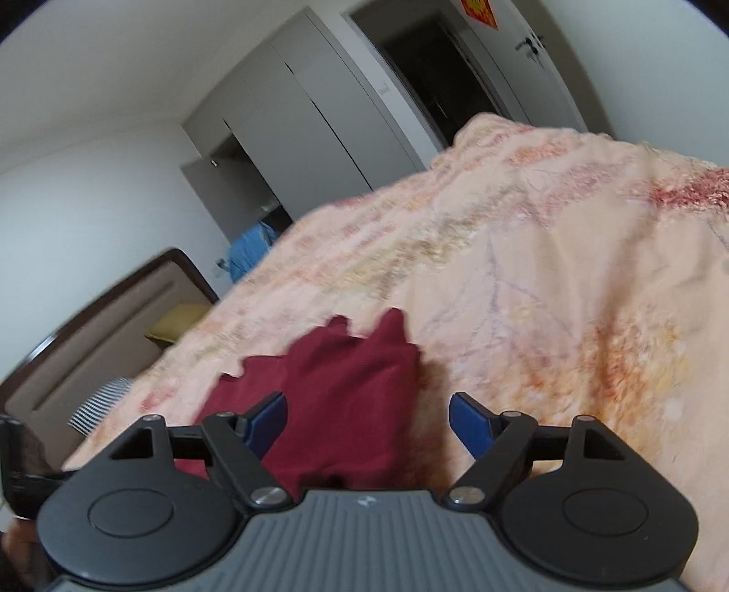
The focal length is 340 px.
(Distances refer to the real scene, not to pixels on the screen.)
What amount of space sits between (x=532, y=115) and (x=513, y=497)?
289.9 centimetres

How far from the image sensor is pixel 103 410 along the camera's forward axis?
1.109m

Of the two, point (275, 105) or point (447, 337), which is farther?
point (275, 105)

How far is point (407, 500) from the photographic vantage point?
5.7cm

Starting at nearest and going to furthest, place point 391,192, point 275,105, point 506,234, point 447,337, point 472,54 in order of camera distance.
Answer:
point 447,337 → point 506,234 → point 391,192 → point 275,105 → point 472,54

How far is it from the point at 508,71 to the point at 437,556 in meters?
2.843

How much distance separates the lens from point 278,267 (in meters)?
1.442

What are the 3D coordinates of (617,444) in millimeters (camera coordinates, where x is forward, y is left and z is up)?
(65, -64, -32)

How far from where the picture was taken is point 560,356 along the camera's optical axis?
15.7 centimetres

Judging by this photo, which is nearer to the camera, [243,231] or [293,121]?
[293,121]

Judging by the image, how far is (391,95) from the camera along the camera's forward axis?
231.4cm

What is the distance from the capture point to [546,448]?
79 mm

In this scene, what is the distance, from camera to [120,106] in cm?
194.1

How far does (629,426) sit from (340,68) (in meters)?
3.031

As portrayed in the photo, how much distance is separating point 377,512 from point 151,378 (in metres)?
1.196

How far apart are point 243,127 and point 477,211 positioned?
122.53 inches

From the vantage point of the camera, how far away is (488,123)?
0.961 m

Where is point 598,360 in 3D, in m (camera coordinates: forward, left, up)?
(0.140, -0.115, -0.021)

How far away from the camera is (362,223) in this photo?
101.1cm

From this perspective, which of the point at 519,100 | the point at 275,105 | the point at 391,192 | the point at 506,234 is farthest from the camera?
the point at 275,105

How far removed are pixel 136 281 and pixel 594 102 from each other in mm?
3313

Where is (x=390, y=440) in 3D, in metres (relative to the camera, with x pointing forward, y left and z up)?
(0.142, -0.010, -0.054)

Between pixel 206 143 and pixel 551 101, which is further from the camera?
pixel 206 143
